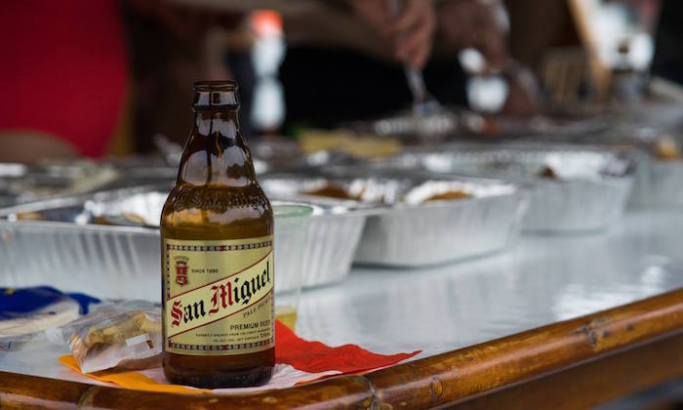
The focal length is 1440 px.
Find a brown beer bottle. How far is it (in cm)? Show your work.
Location: (217, 254)
Endpoints: (214, 81), (220, 386)
Span in the image = √((220 - 214)² + (386 - 81)²) = 305 px
Physical span ≈ 18.6 cm
Depth = focal length · physical span / span in the image = 1440 · 18.6 / 305 = 87.8 cm
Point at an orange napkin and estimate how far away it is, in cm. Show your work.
Location: (285, 355)
Endpoints: (60, 361), (417, 352)
Span in the image = √((417 - 60)² + (361 - 352)²) = 357 px
Physical span ≈ 23.2 cm
Depth = focal length · physical span / span in the image = 1440 · 23.2 / 357 = 93.6 cm
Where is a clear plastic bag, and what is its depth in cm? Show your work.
Location: (113, 336)
Endpoints: (50, 340), (160, 330)
Span in the image = √((160 - 50)² + (340 - 330)²) = 110 px
Physical span ≈ 7.2 cm
Depth = focal length · physical span / span in the image = 1440 · 7.2 / 110 = 94.3 cm
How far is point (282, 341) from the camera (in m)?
0.981
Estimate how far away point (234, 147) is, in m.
0.888
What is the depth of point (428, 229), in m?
1.311
